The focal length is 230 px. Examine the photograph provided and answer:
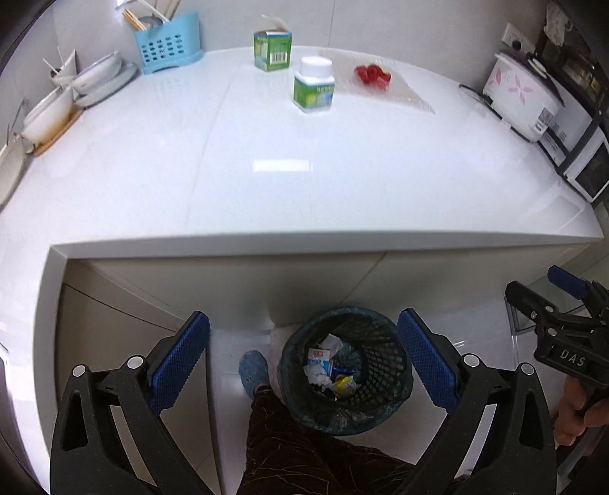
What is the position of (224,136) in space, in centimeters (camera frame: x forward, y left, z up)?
(22.8, 8.5, 12.6)

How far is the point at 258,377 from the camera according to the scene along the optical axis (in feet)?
2.649

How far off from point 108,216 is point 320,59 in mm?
292

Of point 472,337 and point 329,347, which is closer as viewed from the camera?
point 329,347

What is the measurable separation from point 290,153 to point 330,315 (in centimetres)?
35.3

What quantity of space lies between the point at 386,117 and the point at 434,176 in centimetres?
11.5

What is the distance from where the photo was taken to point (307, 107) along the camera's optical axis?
249 millimetres

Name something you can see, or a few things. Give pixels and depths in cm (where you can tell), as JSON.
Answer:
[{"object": "blue utensil basket", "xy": [168, 44]}, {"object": "microwave", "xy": [588, 171]}, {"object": "white rice cooker", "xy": [523, 95]}, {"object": "white counter", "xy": [267, 183], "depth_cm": 19.9}, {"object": "opened green carton", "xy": [273, 50], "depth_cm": 28.5}, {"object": "dark mesh bin", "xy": [385, 343]}]

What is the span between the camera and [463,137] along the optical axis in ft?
0.930

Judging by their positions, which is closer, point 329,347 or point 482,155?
point 482,155

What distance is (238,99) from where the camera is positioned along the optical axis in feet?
0.880

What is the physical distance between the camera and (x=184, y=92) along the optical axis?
28.5cm

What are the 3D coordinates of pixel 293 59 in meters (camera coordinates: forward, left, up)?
(0.362, 0.018, 0.389)

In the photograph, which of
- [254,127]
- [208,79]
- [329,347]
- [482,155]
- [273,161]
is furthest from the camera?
[329,347]

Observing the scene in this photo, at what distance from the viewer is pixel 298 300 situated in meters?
0.450

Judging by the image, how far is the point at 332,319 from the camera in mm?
496

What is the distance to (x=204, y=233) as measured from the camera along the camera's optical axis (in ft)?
0.572

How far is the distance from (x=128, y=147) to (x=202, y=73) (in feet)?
0.768
